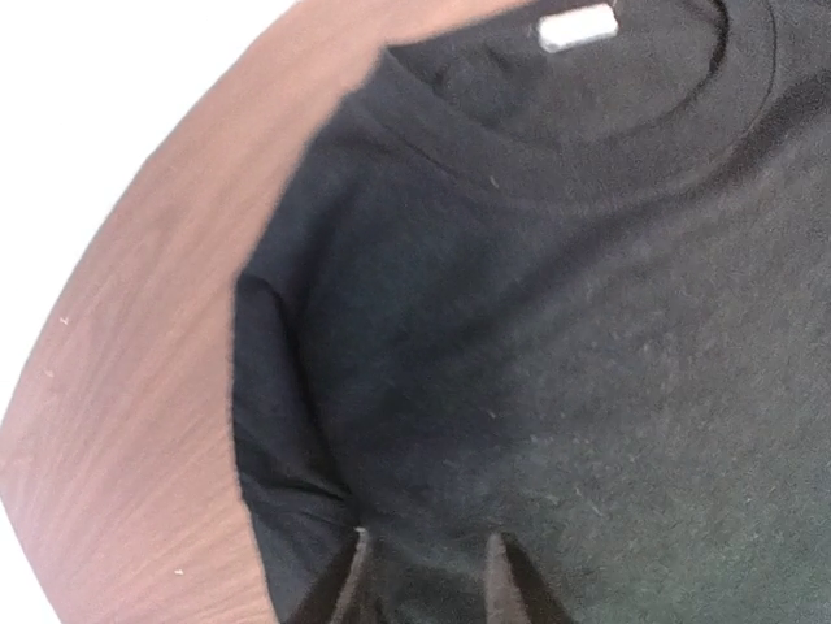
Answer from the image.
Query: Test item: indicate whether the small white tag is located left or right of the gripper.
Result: Should be right.
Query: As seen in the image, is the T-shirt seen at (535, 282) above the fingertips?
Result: Yes.
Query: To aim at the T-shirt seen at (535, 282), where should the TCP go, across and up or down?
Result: 3.5 centimeters right and 4.0 centimeters up to line up with the T-shirt.
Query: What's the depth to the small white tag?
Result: 14.0 centimeters, roughly.
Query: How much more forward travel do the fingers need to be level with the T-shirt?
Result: Estimated 7.5 centimeters.
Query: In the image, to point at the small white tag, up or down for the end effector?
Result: I'd say up.
